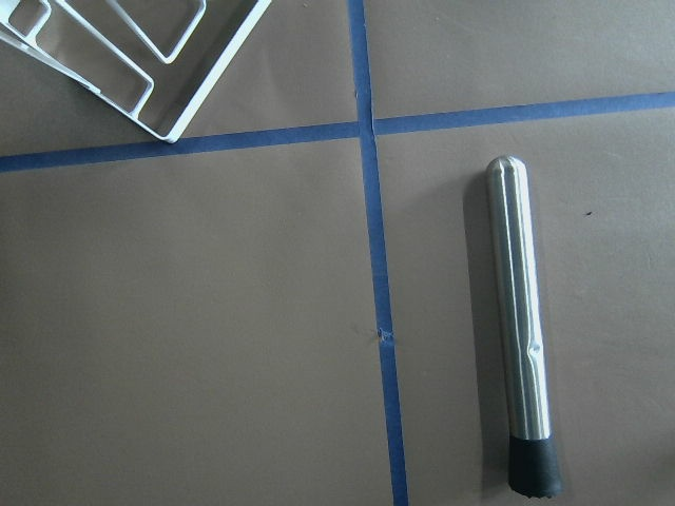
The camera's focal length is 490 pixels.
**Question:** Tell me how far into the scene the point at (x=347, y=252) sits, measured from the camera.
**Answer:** Roughly 31 cm.

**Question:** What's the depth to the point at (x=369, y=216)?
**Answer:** Roughly 31 cm.

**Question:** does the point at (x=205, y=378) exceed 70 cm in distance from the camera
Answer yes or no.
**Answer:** No.

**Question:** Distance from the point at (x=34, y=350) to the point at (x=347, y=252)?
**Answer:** Roughly 21 cm.

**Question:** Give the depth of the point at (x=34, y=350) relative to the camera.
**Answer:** Roughly 32 cm.

